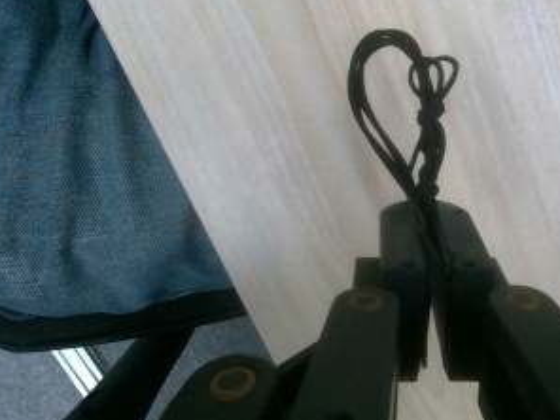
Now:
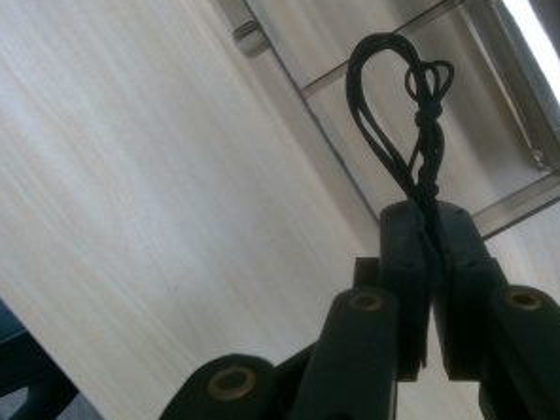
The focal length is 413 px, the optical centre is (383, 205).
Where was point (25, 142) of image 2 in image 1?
[305, 113]
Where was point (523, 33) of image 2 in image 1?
out of view
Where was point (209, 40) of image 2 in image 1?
out of view
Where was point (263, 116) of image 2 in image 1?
out of view
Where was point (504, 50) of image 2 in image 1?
out of view
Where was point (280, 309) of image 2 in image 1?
hidden
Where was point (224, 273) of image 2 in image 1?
hidden
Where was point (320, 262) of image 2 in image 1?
out of view
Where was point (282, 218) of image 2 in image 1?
out of view
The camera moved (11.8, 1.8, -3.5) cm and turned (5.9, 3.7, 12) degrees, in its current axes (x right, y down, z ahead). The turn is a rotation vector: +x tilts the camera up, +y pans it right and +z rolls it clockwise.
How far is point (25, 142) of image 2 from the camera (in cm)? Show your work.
Match in image 1: (305, 113)
Lens distortion: small
With the camera's turn undone = (305, 113) rotated by (-5.9, -3.7, -12) degrees = (265, 176)
Shift in x = 265 - 25 = 240 px
Pixels from centre = 265 - 383 = -118 px
Depth = (focal length × move right - pixels from centre × move ahead) / shift = (413 × 11.8 - (-118) × (-3.5)) / 240 = (4873.4 - 413) / 240 = 4460.4 / 240 = 18.6 cm
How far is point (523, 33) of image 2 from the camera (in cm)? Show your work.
Match in image 1: out of view, so can't triangulate
Estimated depth ≈ 18.1 cm
